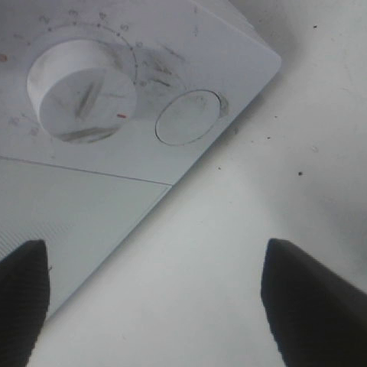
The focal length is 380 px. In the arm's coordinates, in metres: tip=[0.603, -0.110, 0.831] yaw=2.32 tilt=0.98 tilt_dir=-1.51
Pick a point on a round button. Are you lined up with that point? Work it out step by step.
Round button: at (189, 116)
Going straight down, the gripper lands at: (290, 259)
Error right in the image ≈ -0.021 m
Error up in the image ≈ 0.065 m
Image right, in the arm's axes = (cos(yaw), sin(yaw)) = (cos(2.32), sin(2.32)) = (-0.681, 0.732)
Image up, in the arm's axes = (-sin(yaw), cos(yaw)) = (-0.732, -0.681)
Move = error right × image right + error up × image up = -0.021 × (-0.681, 0.732) + 0.065 × (-0.732, -0.681) = (-0.033, -0.060) m
Target = tip + move = (0.603, -0.110) + (-0.033, -0.060) = (0.570, -0.170) m
Distance to move = √((-0.033)² + (-0.060)²) = 0.068 m
Lined up (within 0.02 m)? 0.068 ≥ 0.02, so no
